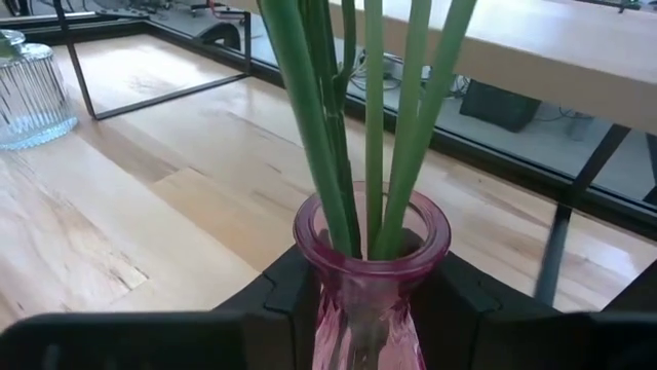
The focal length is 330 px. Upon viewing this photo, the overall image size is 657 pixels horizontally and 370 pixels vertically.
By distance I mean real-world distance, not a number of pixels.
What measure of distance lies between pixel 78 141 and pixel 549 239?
40.2 centimetres

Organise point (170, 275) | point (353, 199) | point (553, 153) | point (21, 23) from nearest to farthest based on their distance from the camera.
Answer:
point (353, 199), point (170, 275), point (21, 23), point (553, 153)

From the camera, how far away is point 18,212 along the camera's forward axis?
219mm

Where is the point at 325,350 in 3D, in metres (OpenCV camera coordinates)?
(-0.001, 0.046, 0.094)

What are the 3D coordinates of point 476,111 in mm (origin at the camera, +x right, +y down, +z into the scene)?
(1151, -587, 2585)

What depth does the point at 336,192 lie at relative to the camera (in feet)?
0.248

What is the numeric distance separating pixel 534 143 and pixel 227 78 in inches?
98.45

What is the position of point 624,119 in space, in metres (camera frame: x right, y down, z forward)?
(0.083, -0.019, 0.093)

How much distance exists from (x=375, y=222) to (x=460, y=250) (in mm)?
175

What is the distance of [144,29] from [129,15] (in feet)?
0.122

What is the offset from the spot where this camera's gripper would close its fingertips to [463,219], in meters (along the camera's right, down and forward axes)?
(0.096, 0.007, 0.155)

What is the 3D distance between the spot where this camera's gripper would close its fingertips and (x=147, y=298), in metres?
0.138

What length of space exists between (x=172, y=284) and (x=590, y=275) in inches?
10.86

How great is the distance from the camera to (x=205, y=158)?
29.1cm

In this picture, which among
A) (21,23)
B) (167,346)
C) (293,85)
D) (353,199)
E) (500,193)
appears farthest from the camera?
(21,23)

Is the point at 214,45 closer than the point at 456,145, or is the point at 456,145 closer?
the point at 456,145

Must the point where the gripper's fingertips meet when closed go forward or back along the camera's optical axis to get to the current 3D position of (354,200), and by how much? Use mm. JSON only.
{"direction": "back", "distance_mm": 25}

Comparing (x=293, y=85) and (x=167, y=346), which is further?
(x=293, y=85)

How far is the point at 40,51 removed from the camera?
0.890 ft

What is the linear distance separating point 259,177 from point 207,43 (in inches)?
12.62

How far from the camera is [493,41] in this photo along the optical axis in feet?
0.349

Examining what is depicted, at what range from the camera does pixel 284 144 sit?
324 millimetres

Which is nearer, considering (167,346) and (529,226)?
(167,346)

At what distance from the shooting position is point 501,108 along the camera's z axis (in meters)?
2.464

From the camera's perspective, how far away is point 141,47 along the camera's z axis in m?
0.502

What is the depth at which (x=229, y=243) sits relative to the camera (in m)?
0.218

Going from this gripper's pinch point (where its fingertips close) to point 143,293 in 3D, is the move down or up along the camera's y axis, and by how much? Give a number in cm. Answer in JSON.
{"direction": "down", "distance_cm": 4.0}
